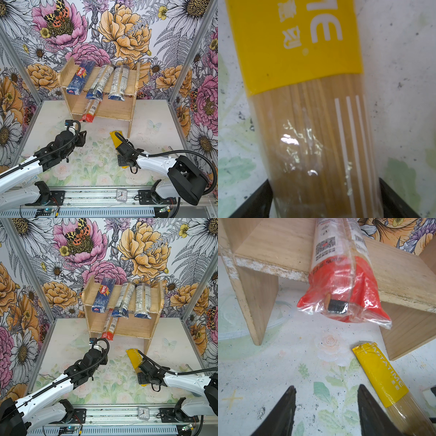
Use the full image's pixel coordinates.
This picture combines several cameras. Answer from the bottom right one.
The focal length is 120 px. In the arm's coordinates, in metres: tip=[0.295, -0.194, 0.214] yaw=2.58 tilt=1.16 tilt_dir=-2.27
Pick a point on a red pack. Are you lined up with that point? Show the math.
Red pack: at (338, 280)
Spot straight below the gripper: (298, 415)
Error right in the picture: about -0.003 m
Error up in the picture: about 0.069 m
Picture right, in the arm's axes = (cos(yaw), sin(yaw)) = (cos(2.58), sin(2.58)) = (-0.846, 0.533)
Picture up, in the arm's axes = (-sin(yaw), cos(yaw)) = (-0.533, -0.846)
Move = error right * picture right + error up * picture up = -0.003 * (-0.846, 0.533) + 0.069 * (-0.533, -0.846) = (-0.034, -0.060) m
Target = tip + move = (0.295, -0.194) + (-0.034, -0.060) = (0.261, -0.254) m
Length of the move = sqrt((-0.034)^2 + (-0.060)^2) = 0.069 m
Lined up (within 0.02 m)? 0.069 >= 0.02, so no
